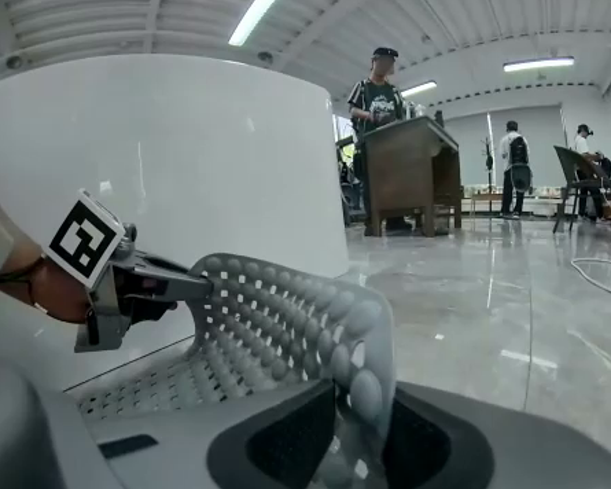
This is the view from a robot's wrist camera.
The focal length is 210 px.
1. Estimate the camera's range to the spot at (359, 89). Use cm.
164.5
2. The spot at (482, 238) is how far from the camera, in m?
0.912
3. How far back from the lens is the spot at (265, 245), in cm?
48.4
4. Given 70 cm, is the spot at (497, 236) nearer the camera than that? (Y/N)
N
